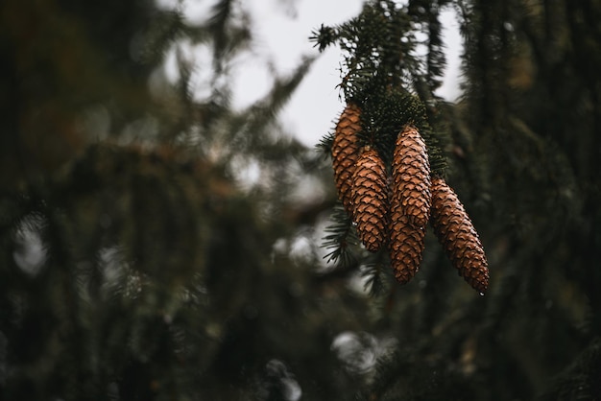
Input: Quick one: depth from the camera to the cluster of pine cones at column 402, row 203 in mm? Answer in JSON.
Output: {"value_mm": 778}
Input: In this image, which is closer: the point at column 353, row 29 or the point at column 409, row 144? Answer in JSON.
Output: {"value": "point at column 409, row 144"}
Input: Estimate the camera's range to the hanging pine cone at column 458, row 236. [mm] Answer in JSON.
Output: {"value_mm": 808}
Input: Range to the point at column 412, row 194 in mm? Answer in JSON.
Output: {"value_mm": 769}
